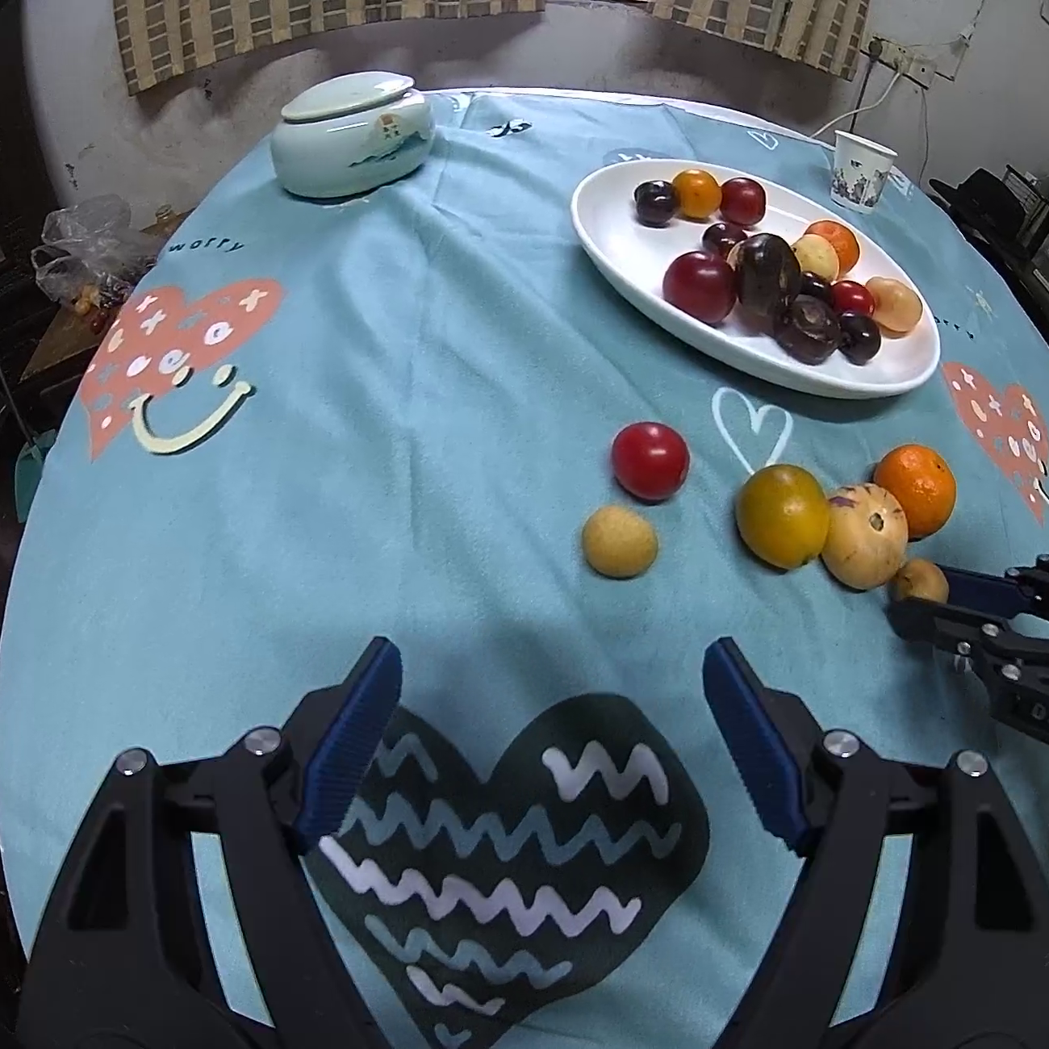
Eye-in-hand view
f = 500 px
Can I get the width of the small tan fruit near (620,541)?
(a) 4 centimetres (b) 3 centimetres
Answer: (b)
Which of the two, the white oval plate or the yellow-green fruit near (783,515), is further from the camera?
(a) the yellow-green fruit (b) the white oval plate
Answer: (b)
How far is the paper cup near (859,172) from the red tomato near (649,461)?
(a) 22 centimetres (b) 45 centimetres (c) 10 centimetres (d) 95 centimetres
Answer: (b)
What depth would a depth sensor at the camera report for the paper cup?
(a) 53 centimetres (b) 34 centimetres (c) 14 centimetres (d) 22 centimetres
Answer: (b)
